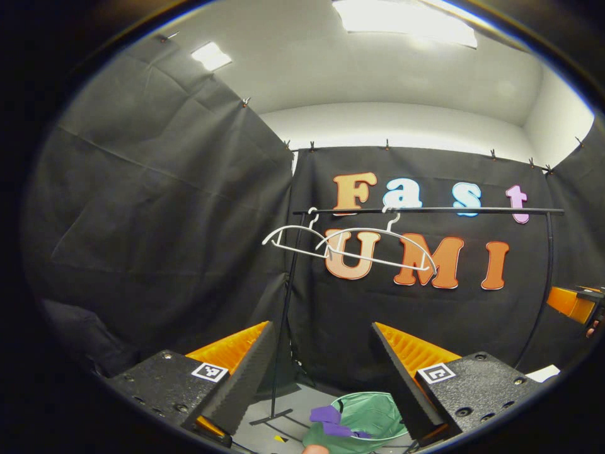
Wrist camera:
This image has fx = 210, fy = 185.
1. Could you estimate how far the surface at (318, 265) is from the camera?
1219 millimetres.
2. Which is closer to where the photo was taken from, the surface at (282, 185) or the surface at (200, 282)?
The surface at (200, 282).
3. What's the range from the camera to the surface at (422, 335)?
779 millimetres.
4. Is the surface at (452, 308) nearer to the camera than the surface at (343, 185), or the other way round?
The surface at (452, 308).
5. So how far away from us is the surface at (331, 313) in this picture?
1076 millimetres.
